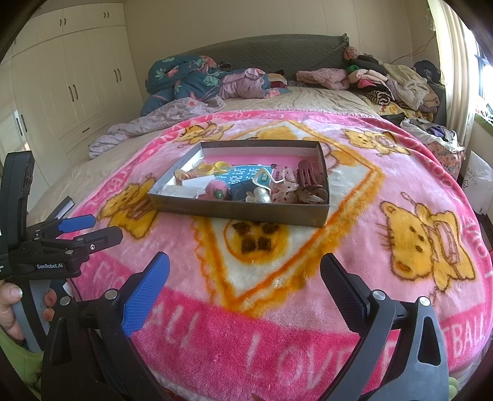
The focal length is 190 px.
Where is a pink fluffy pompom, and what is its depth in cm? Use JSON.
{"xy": [216, 190], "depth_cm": 30.5}
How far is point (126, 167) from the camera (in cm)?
54.1
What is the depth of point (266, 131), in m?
0.559
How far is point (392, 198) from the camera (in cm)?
26.7
